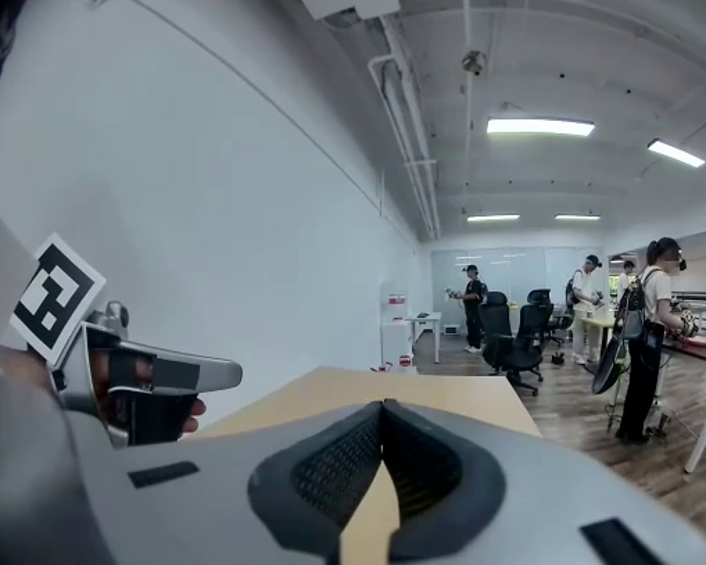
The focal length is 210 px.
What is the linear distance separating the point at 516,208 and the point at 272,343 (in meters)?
5.551

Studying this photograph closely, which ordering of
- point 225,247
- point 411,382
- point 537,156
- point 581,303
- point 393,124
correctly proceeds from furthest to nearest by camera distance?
point 537,156, point 581,303, point 393,124, point 411,382, point 225,247

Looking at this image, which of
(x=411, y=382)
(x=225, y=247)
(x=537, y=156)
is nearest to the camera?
(x=225, y=247)

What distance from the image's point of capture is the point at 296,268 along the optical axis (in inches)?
41.83

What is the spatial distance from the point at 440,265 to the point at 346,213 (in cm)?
384.2

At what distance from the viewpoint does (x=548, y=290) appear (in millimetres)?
1731

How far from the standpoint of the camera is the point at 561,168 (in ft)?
8.812

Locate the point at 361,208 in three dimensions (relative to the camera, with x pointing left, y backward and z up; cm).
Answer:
(-6.4, -182.9, 65.5)

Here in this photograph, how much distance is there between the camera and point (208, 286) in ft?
2.137

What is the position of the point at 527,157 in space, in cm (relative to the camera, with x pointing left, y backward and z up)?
(-306.7, -273.6, 237.7)

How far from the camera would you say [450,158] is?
329.6 centimetres

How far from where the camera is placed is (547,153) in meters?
2.451

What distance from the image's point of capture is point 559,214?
10.404 feet

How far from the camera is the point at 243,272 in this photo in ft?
2.574

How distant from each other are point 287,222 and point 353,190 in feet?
2.900

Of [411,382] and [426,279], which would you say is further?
[426,279]

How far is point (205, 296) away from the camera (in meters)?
0.641

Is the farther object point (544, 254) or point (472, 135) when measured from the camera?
point (544, 254)

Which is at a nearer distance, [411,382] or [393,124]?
[411,382]

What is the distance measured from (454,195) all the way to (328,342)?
4.846 metres

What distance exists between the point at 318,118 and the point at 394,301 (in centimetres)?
171.6

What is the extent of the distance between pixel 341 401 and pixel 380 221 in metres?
1.972

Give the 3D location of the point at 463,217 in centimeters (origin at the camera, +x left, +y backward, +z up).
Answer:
(-258.5, -444.9, 159.6)
